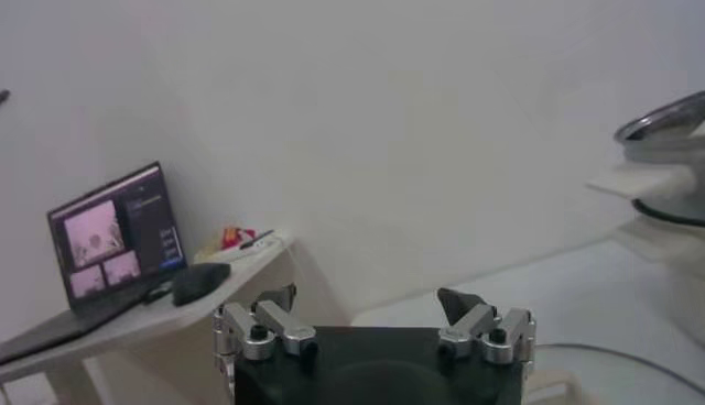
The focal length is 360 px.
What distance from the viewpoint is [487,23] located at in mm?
601

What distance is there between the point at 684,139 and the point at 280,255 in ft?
2.176

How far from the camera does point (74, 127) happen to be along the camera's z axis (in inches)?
32.35

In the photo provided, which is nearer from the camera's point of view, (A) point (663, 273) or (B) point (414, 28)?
(A) point (663, 273)

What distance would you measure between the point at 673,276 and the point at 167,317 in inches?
22.29

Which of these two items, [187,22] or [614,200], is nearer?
[614,200]

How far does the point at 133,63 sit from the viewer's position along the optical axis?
0.760 metres

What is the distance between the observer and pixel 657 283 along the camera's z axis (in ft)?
1.531

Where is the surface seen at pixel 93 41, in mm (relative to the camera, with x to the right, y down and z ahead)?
(-562, -351, 771)

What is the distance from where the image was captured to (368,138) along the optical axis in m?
0.683

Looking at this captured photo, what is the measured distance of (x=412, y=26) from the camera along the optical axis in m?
0.628

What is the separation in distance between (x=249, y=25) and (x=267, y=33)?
0.040 metres

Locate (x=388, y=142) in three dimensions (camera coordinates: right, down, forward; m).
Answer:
(0.063, -0.115, 0.677)

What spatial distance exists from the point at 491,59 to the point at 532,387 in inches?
20.07

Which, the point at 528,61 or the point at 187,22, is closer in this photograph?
the point at 528,61

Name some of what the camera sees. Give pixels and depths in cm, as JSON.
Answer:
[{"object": "laptop", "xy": [115, 231], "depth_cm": 80.8}]

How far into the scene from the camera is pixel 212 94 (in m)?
0.735

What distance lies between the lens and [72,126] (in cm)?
82.2
